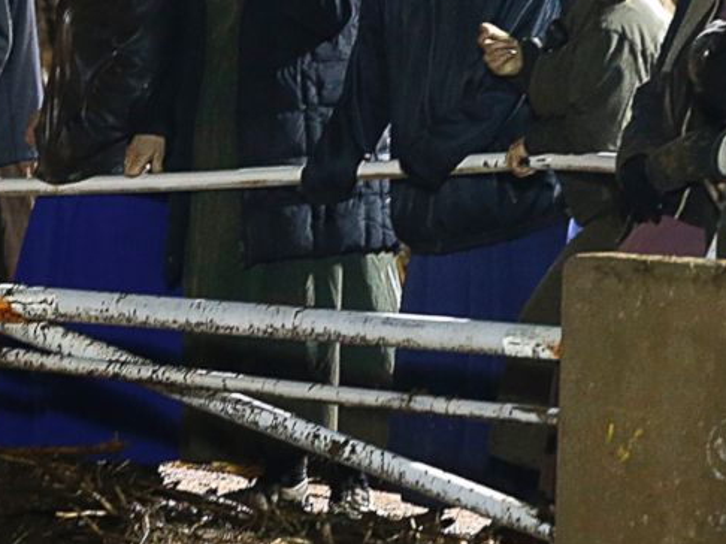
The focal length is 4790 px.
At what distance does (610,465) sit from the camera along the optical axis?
7.44 metres

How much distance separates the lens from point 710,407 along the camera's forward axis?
728 cm

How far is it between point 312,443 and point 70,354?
71 cm

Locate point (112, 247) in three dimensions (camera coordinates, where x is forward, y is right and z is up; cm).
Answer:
(1219, -64, 6)

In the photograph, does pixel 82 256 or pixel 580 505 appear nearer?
pixel 580 505

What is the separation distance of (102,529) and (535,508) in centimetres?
154

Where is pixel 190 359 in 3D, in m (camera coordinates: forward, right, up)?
(11.82, -0.43, -0.22)

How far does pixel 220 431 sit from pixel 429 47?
4.45 ft

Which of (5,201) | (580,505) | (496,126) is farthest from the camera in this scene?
(5,201)

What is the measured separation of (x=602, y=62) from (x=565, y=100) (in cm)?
12

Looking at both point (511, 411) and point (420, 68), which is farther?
point (420, 68)

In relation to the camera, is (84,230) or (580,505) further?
(84,230)

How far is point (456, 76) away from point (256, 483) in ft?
3.76

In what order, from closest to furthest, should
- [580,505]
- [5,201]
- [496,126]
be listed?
[580,505] → [496,126] → [5,201]

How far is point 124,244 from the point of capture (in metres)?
12.2

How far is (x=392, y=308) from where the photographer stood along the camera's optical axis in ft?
38.4

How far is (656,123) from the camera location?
32.7 ft

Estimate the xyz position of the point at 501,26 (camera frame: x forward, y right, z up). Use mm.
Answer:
(10920, 315, 560)

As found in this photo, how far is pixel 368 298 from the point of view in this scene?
11.6m

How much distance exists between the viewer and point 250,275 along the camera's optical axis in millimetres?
11576

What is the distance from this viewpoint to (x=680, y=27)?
34.1 feet

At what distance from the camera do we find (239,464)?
465 inches

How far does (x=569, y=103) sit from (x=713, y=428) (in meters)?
3.26
